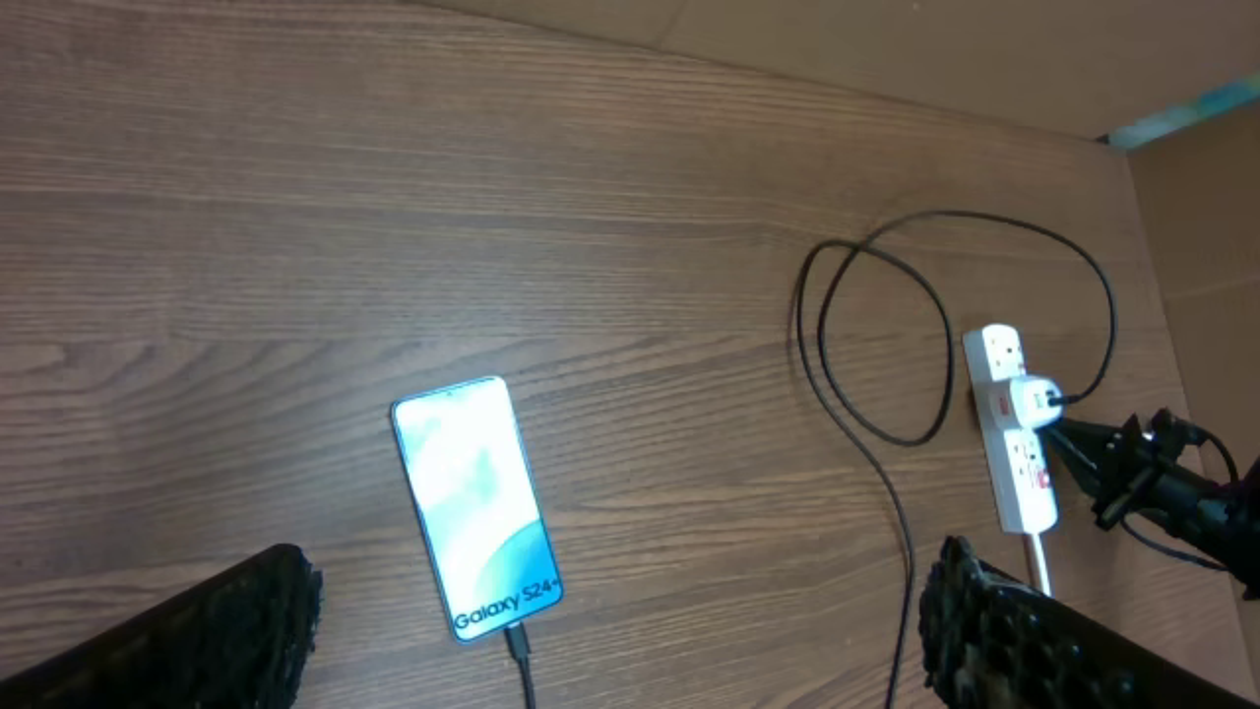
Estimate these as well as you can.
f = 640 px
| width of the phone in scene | 2.8 in |
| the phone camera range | 16.4 in |
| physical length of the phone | 6.1 in |
